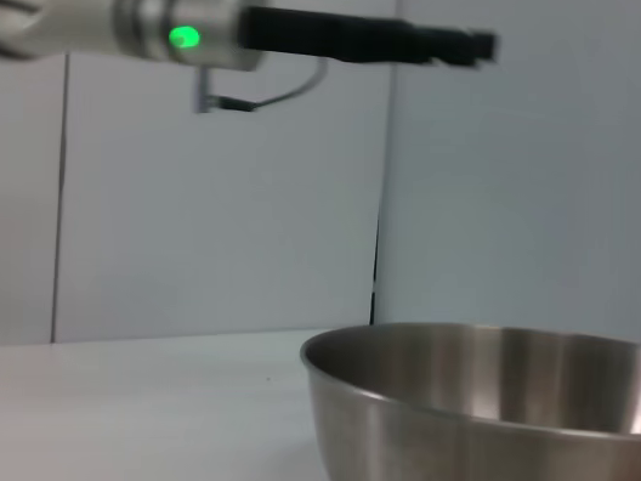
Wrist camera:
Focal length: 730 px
* **camera range to the spot at <270, 423>:** 0.550 m
* **depth of the spot at <414, 196>:** 0.937 m
* **the spot at <106, 326> depth:** 0.816 m
